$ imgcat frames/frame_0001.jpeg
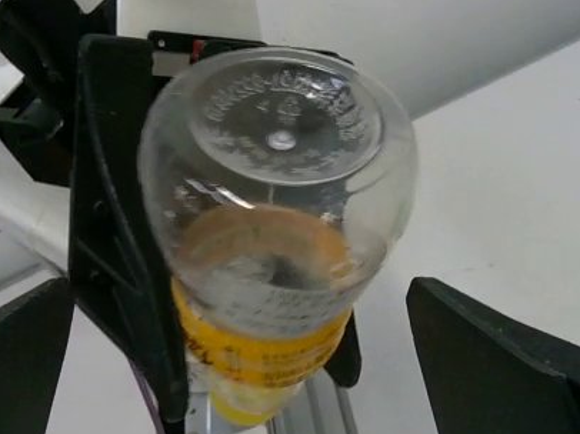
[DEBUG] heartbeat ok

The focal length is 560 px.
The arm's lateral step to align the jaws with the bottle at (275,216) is 0.3 inches right.
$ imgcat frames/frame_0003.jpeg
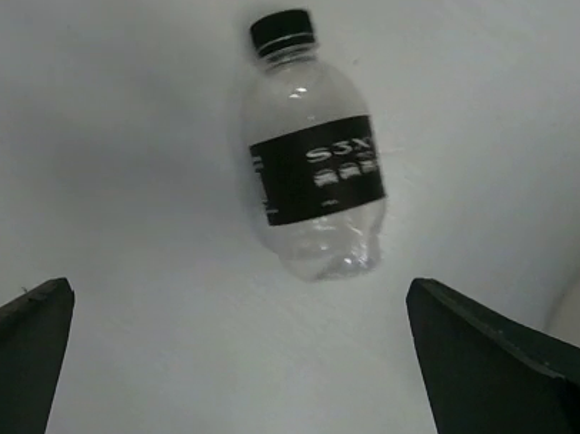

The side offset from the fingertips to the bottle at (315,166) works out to 1.3 inches right.
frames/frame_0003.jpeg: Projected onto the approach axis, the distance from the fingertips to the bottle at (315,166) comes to 3.9 inches.
